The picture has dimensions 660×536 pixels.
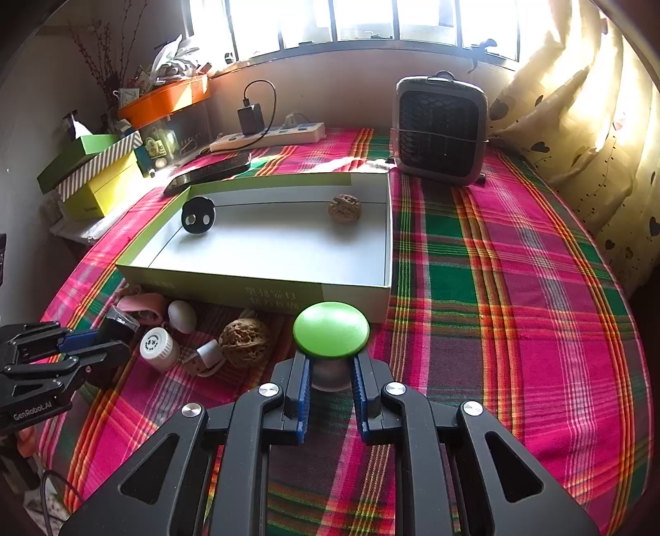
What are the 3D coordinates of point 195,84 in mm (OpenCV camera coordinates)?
(-341, -495, 447)

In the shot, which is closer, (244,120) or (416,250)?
(416,250)

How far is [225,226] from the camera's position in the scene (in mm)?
255

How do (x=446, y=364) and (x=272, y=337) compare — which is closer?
(x=446, y=364)

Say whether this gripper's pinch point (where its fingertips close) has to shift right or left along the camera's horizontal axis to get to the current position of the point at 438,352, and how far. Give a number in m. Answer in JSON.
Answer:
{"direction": "right", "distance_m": 0.066}

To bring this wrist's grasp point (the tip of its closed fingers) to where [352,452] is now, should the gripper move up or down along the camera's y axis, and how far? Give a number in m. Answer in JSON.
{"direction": "down", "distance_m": 0.054}

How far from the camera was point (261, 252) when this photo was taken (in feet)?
0.720

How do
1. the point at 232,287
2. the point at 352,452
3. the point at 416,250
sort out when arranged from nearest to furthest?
the point at 352,452, the point at 232,287, the point at 416,250

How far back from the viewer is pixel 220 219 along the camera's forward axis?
0.879 ft

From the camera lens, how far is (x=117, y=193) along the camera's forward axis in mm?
403

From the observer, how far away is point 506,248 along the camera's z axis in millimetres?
196

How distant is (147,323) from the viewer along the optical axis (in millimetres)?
168

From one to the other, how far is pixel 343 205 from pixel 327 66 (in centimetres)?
47.3

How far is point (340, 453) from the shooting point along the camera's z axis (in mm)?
108

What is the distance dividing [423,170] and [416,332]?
0.218 meters

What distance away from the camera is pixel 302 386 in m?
0.083

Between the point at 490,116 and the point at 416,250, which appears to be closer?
the point at 416,250

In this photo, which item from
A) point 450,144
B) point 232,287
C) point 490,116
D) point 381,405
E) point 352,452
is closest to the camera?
point 381,405

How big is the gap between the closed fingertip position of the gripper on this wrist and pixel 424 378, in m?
0.059

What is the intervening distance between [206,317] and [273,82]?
61.2 centimetres

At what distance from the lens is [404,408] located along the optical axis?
0.070 meters

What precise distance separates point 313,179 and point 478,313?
0.647 feet

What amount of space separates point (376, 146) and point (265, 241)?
0.979 feet

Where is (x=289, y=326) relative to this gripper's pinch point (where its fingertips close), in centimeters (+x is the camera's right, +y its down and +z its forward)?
(-2.7, -0.3, 3.7)

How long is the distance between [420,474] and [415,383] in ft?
0.298

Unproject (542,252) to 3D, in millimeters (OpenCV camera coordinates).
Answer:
(216, -24, 187)

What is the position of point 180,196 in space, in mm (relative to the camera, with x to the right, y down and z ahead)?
(-179, -98, 260)
